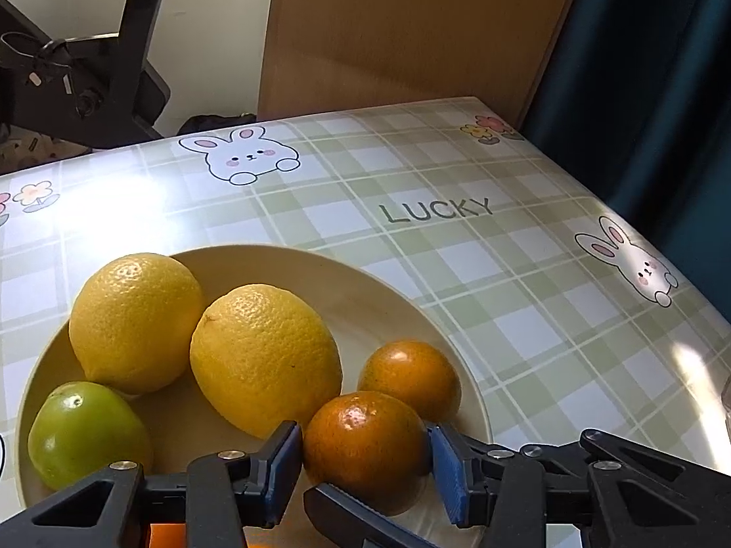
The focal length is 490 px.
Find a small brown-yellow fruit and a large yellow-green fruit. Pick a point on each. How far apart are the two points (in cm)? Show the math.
Small brown-yellow fruit: pixel (366, 443), depth ≈ 14.0 cm
Large yellow-green fruit: pixel (263, 355), depth ≈ 16.8 cm
Difference across the image ≈ 4.2 cm
Depth difference = 16.8 - 14.0 = 2.8 cm
Distance = sqrt(difference across the image^2 + depth difference^2) = sqrt(4.2^2 + 2.8^2) = 5.0 cm
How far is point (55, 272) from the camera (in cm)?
24.0
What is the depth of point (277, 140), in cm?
36.6
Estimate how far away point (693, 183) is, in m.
0.39
